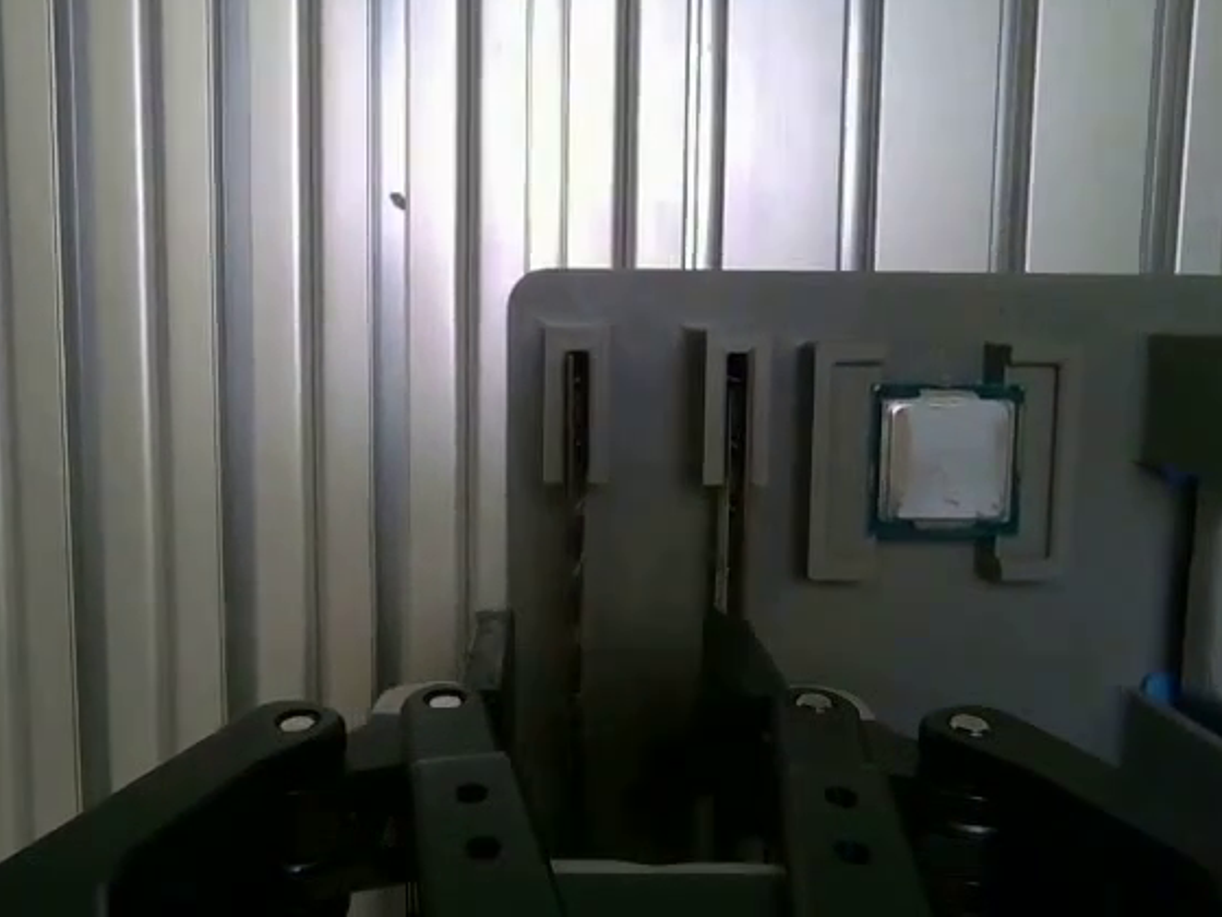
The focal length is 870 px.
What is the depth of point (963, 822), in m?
0.105
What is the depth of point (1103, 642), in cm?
21.9
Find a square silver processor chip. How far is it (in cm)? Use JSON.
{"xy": [945, 437], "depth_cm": 20.3}
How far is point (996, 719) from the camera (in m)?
0.109
